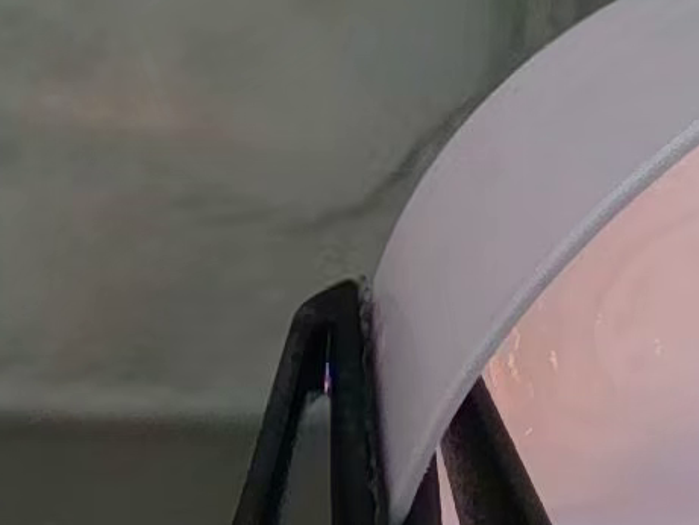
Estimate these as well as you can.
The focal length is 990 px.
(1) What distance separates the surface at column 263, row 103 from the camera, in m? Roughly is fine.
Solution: Around 0.41 metres.
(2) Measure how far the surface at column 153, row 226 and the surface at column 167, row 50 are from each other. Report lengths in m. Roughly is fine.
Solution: About 0.07 metres apart.
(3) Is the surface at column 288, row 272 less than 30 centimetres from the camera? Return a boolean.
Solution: false
